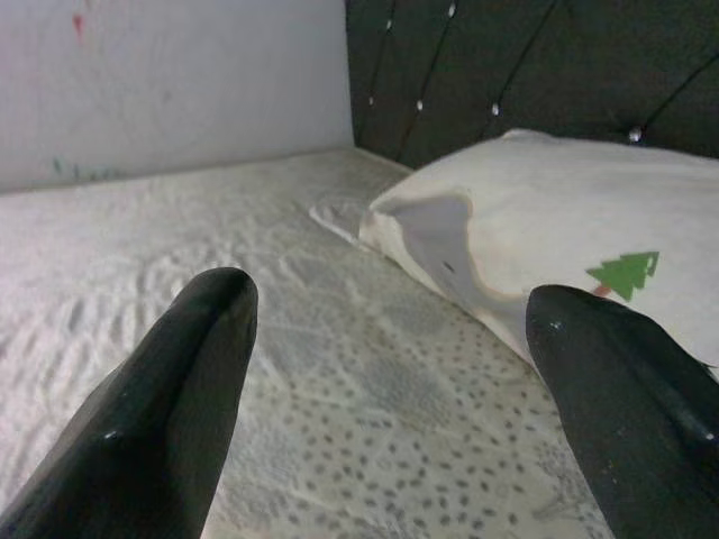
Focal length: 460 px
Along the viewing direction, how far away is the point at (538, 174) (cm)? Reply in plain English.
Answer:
Approximately 47 centimeters.
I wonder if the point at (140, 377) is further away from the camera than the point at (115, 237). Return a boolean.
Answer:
false
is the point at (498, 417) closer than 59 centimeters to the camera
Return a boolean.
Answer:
true
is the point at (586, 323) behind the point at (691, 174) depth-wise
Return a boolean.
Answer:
false
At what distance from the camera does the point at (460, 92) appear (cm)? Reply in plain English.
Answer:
I'd say 92 centimeters.
